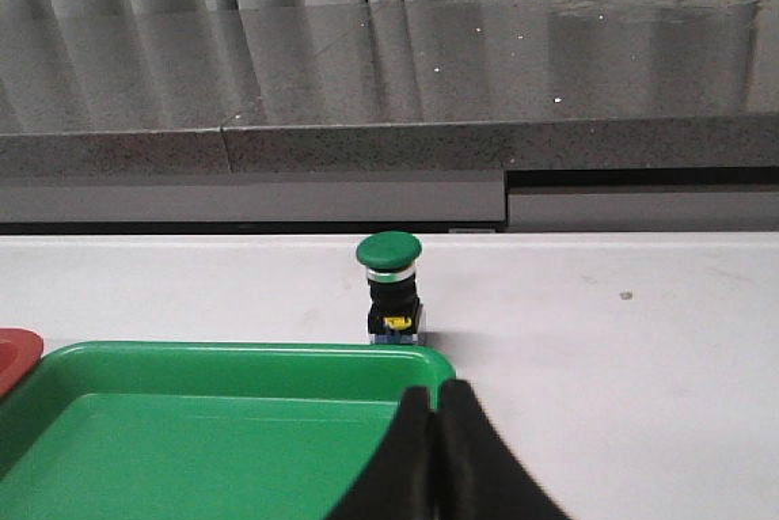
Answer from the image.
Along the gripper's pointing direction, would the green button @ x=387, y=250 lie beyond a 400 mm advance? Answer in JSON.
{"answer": false}
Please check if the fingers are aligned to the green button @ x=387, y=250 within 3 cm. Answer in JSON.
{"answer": false}
